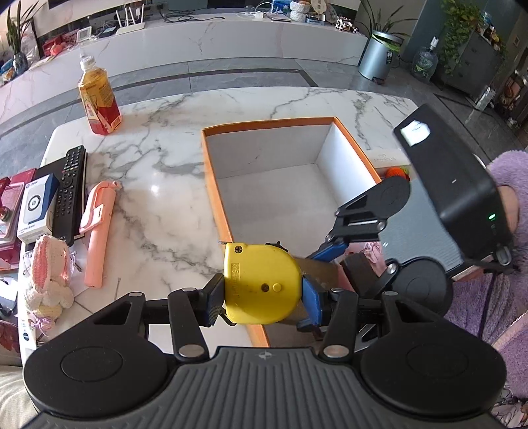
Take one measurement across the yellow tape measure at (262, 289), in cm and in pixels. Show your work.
Physical size ~ 4.8 cm
Edges: (262, 244), (262, 323)
Size in the image = 323 - 244 = 79 px
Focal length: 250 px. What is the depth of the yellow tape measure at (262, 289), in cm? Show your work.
Distance = focal length * physical size / size in the image = 250 * 4.8 / 79 = 15.2 cm
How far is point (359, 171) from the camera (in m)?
0.340
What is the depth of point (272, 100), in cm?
54.9
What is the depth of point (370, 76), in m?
1.593
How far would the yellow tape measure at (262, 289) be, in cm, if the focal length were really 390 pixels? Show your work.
Distance = focal length * physical size / size in the image = 390 * 4.8 / 79 = 23.7 cm
